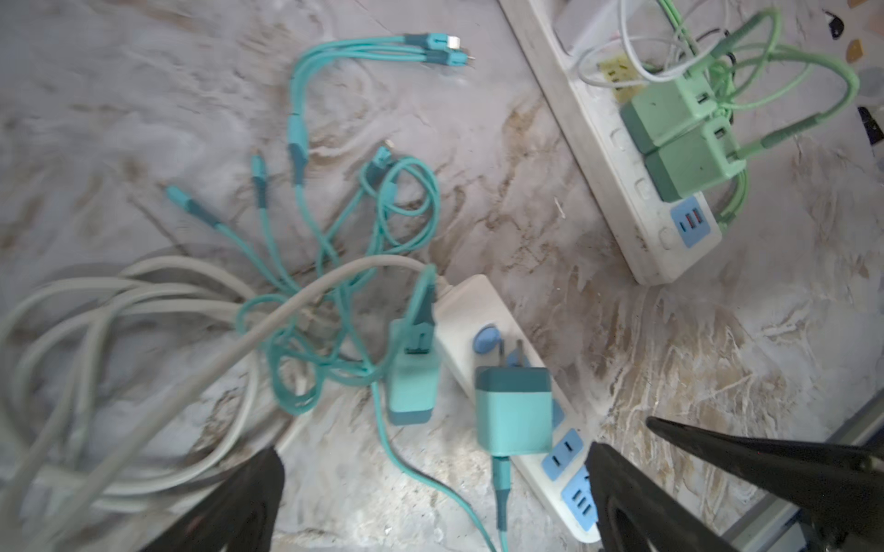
For alignment with the small power strip @ (471, 307), what lateral step should the arm take?
a) 22mm right b) 22mm left
Answer:
a
Horizontal alignment with the long white power strip @ (664, 238) requires moving which way, left or right?
a) left b) right
Answer:
b
How far forward along the tool axis does the small power strip @ (471, 307) sit relative to the gripper's fingertips?
a) 111mm b) 176mm
Answer:
a
